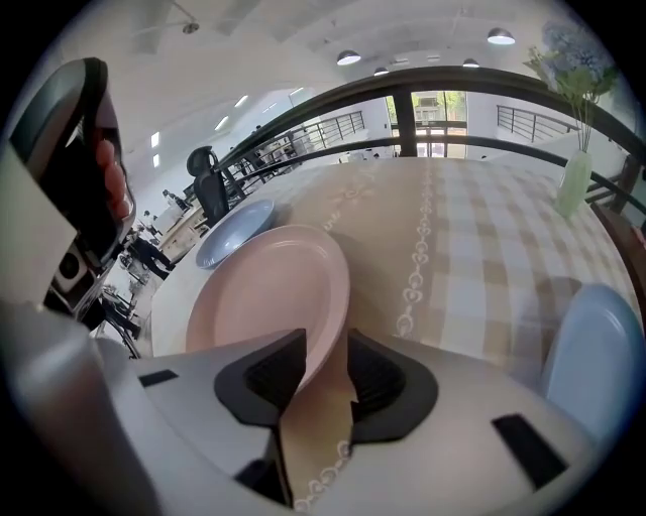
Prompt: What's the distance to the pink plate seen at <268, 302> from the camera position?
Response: 8.0 in

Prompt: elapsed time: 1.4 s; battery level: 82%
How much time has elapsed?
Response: The elapsed time is 1.4 seconds.

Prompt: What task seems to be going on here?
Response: A gripper seems to be picking up or placing a plate on a table.

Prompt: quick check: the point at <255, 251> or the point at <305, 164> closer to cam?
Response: the point at <255, 251>

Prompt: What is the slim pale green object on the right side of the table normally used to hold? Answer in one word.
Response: Flowers

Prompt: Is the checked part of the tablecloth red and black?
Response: No, it's beige and white.

